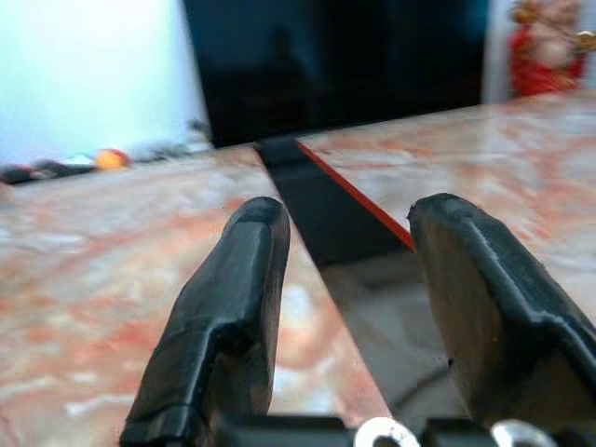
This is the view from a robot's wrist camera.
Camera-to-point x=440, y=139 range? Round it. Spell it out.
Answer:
Eighty-eight centimetres.
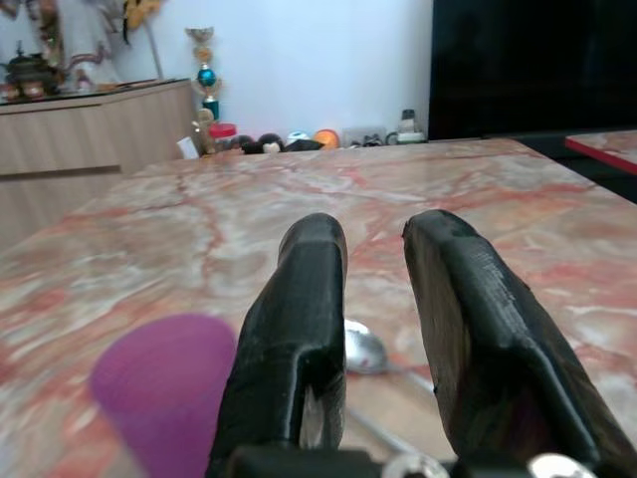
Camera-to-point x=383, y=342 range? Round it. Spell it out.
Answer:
Thirty-two centimetres.
